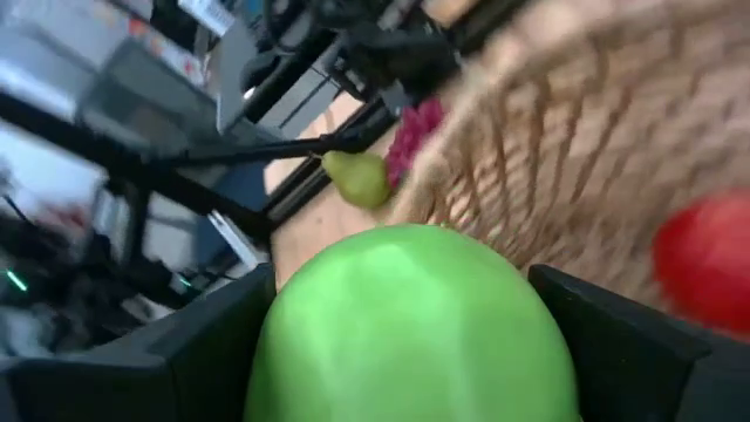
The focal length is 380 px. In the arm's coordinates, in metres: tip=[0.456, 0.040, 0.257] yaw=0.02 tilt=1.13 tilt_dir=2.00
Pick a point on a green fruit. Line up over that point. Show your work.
Green fruit: at (409, 322)
Going straight down, the gripper lands at: (408, 278)
Offset right in the image ≈ 0.018 m
Offset up in the image ≈ -0.023 m
Image right, in the arm's axes = (cos(yaw), sin(yaw)) = (cos(0.02), sin(0.02)) = (1.000, 0.020)
Image up, in the arm's axes = (-sin(yaw), cos(yaw)) = (-0.020, 1.000)
Move = offset right * image right + offset up * image up = 0.018 * (1.000, 0.020) + (-0.023) * (-0.020, 1.000) = (0.018, -0.023) m
Goal = tip + move = (0.456, 0.040) + (0.018, -0.023) = (0.474, 0.017) m
Distance to move = sqrt(0.018^2 + (-0.023)^2) = 0.029 m
Lined up before the move (within 0.02 m)? 0.029 >= 0.02, so no
